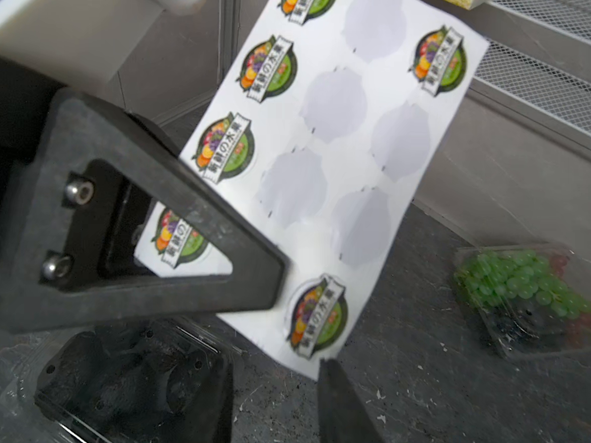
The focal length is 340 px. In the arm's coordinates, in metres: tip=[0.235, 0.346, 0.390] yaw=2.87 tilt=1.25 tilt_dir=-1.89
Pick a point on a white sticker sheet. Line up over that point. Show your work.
White sticker sheet: pixel (319, 132)
Where the gripper would land: (281, 376)
Offset right in the picture ≈ 0.006 m
Offset up in the picture ≈ 0.059 m
Picture right, in the arm's axes = (cos(yaw), sin(yaw)) = (cos(2.87), sin(2.87)) = (-0.963, 0.268)
Picture up, in the arm's axes = (-sin(yaw), cos(yaw)) = (-0.268, -0.963)
Move = offset right × picture right + offset up × picture up = 0.006 × (-0.963, 0.268) + 0.059 × (-0.268, -0.963) = (-0.022, -0.055) m
Target = tip + move = (0.235, 0.346) + (-0.022, -0.055) = (0.213, 0.291) m
Distance to move = √((-0.022)² + (-0.055)²) = 0.059 m
Lined up before the move (within 0.02 m)? 0.059 ≥ 0.02, so no
